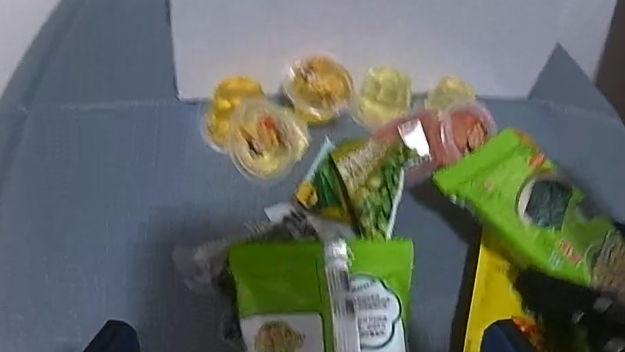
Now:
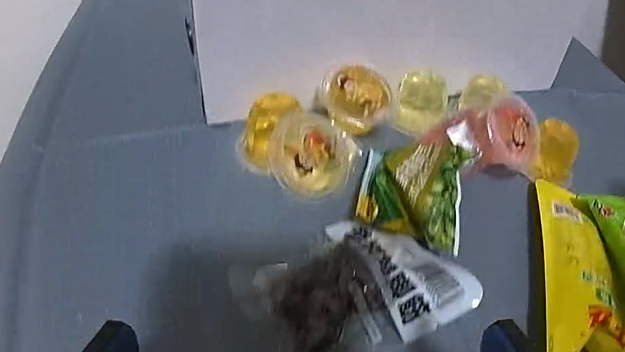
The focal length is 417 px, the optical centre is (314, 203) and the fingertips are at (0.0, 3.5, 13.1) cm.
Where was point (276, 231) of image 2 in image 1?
[226, 207]
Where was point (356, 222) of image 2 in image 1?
[295, 206]
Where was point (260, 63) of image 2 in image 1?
[233, 48]
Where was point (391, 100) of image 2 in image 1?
[352, 94]
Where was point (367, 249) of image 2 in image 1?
[301, 232]
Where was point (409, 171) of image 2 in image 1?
[354, 165]
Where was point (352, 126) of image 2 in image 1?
[311, 115]
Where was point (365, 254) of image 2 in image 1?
[298, 238]
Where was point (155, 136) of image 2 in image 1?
[130, 107]
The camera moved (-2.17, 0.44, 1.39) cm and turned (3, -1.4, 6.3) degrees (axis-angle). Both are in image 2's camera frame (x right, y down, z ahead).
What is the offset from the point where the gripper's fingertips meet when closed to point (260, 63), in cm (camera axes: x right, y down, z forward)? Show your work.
Match in image 1: (233, 48)
Lens distortion: too large to triangulate
Estimated depth ≈ 22.4 cm
Right of the camera ≈ -3.0 cm
Down from the camera ≈ -7.9 cm
Offset = (right, down, depth) - fingertips = (-3.0, -7.9, 22.4) - (0.0, 3.5, 13.1) = (-3.0, -11.4, 9.3) cm
Between the fingers? no
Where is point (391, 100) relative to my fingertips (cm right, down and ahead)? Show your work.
Match in image 1: (352, 94)
Lens distortion: small
With the camera's turn undone = (352, 94) rotated by (-3, 1.4, -6.3) degrees = (351, 113)
Parallax in x = 351 - 391 = -40 px
Pixels from centre = 351 - 314 = 37 px
Depth = (focal length × move right - pixels from centre × move ahead) / parallax = (417 × (-2.17) - 37 × 1.39) / (-40) = (-904.89 - 51.43) / (-40) = -956.32 / (-40) = 23.9 cm
Right of the camera ≈ 4.6 cm
Down from the camera ≈ -6.1 cm
Offset = (right, down, depth) - fingertips = (4.6, -6.1, 23.9) - (0.0, 3.5, 13.1) = (4.6, -9.6, 10.8) cm
Between the fingers? no
